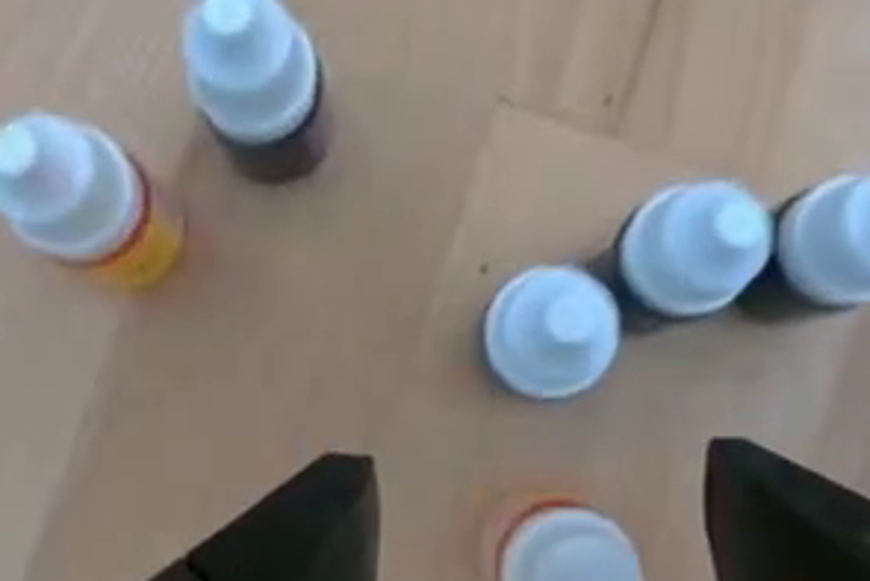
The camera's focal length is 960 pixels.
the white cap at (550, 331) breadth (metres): 0.017
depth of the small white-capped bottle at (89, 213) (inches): 4.8
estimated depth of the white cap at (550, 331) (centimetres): 11.3
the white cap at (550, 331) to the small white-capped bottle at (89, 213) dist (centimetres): 6.1
